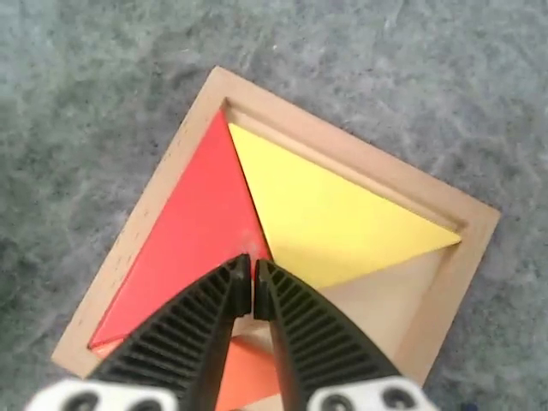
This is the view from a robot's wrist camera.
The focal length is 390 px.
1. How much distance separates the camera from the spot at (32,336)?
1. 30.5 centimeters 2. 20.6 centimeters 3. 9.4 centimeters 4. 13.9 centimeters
4
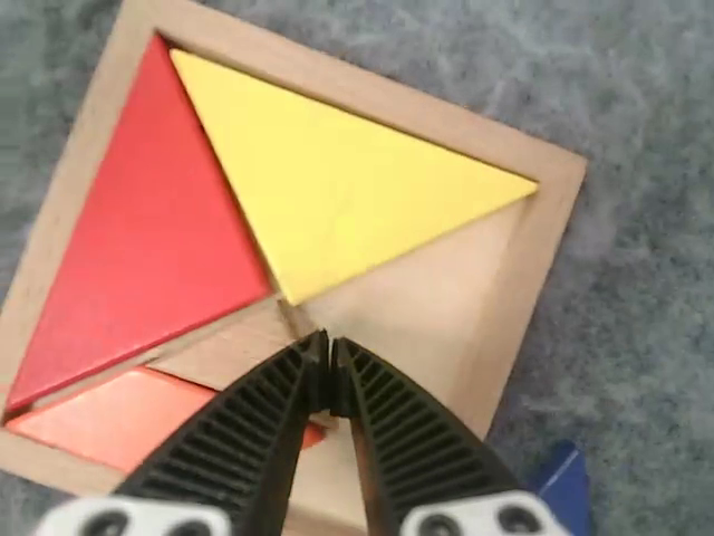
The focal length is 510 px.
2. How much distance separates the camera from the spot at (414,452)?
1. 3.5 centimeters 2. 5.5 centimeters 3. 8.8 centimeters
3
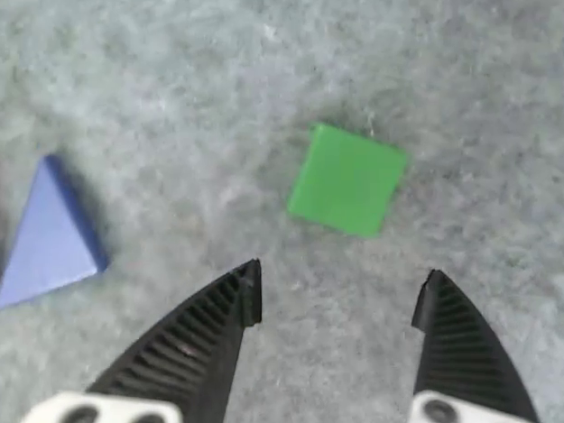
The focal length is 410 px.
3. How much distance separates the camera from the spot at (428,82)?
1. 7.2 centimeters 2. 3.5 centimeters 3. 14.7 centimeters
3
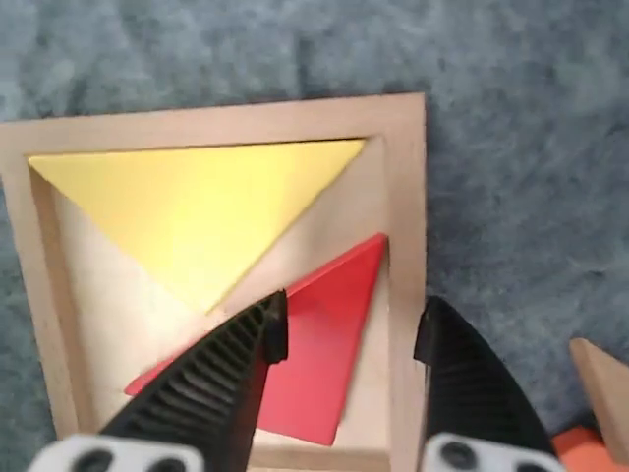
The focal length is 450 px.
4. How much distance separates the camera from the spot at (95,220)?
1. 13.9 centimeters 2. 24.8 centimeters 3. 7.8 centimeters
1
